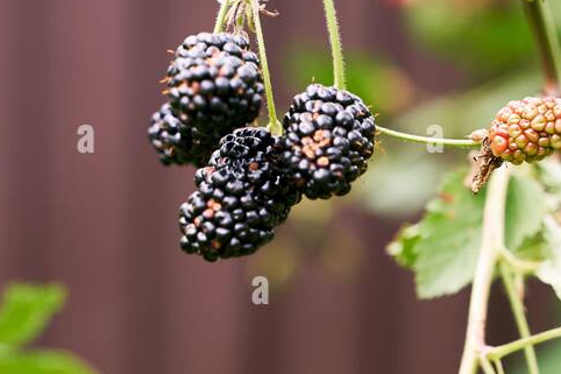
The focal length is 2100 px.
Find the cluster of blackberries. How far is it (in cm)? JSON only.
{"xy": [250, 152], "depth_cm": 32.3}
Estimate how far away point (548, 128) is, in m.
0.318
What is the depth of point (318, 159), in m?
0.317
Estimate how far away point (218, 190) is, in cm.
32.2
